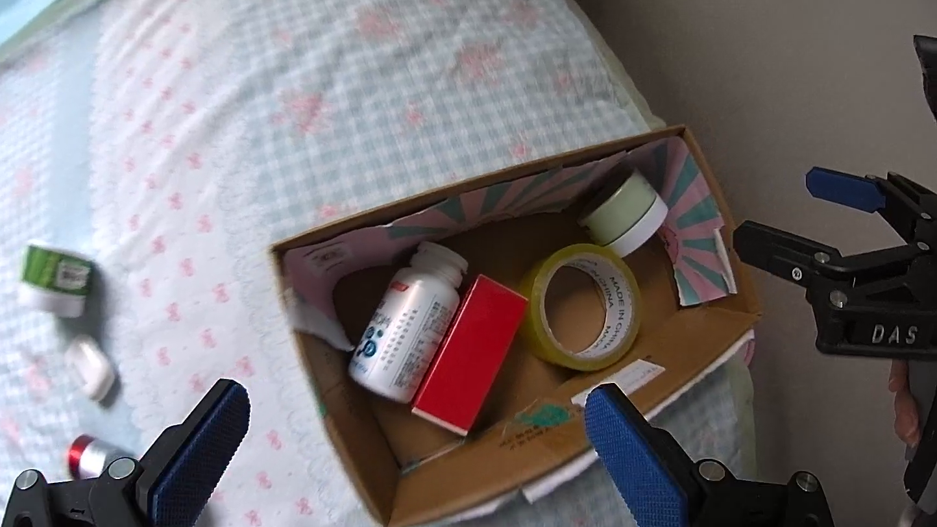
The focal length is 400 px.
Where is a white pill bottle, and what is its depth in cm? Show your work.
Pixel: (406, 328)
Endpoints: (373, 393), (449, 249)
Apparent size = √((449 - 373)² + (393 - 249)²) = 163 px
Actual size ≈ 10.7 cm
Distance from the camera = focal length · actual size / apparent size = 400 · 10.7 / 163 = 26.3 cm
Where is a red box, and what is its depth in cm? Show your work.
Pixel: (471, 351)
Endpoints: (438, 424), (506, 287)
Apparent size = √((506 - 438)² + (424 - 287)²) = 153 px
Actual size ≈ 10.4 cm
Distance from the camera = focal length · actual size / apparent size = 400 · 10.4 / 153 = 27.2 cm
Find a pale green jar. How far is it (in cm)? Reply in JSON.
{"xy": [623, 212], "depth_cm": 26.7}
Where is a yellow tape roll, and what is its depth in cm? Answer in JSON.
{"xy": [581, 305], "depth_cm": 31.8}
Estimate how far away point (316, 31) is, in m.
0.338
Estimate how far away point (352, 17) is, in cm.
34.4
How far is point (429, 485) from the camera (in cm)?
22.5
